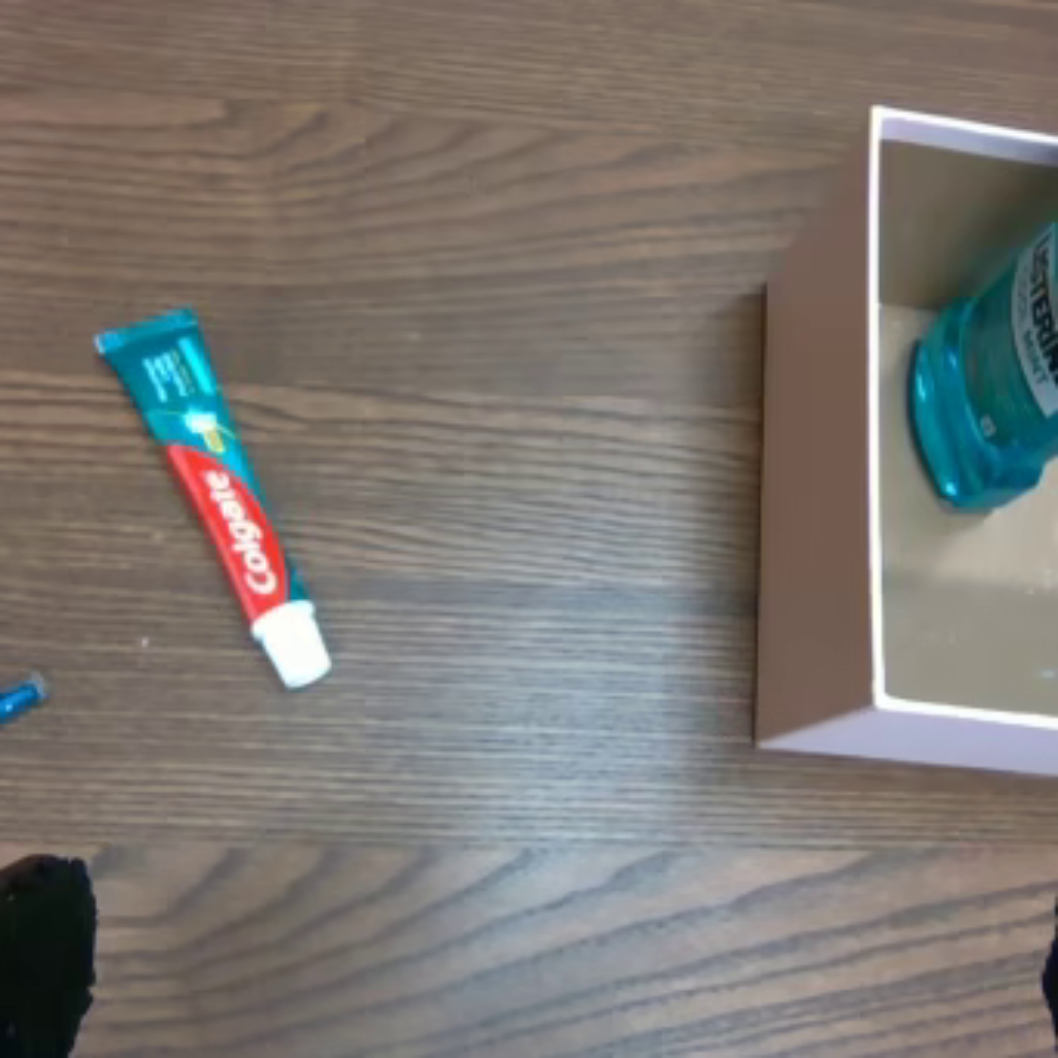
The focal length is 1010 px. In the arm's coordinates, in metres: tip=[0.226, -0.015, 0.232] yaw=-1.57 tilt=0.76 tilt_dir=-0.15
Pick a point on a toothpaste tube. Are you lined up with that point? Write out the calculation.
Toothpaste tube: at (162, 360)
Going straight down, the gripper lands at: (456, 876)
Error right in the picture ≈ -0.108 m
Error up in the picture ≈ 0.170 m
Picture right, in the arm's axes = (cos(yaw), sin(yaw)) = (cos(-1.57), sin(-1.57)) = (0.001, -1.000)
Picture up, in the arm's axes = (-sin(yaw), cos(yaw)) = (1.000, 0.001)
Move = error right × picture right + error up × picture up = -0.108 × (0.001, -1.000) + 0.170 × (1.000, 0.001) = (0.170, 0.108) m
Target = tip + move = (0.226, -0.015) + (0.170, 0.108) = (0.396, 0.093) m
Distance to move = √(0.170² + 0.108²) = 0.201 m
Lined up (within 0.02 m)? 0.201 ≥ 0.02, so no
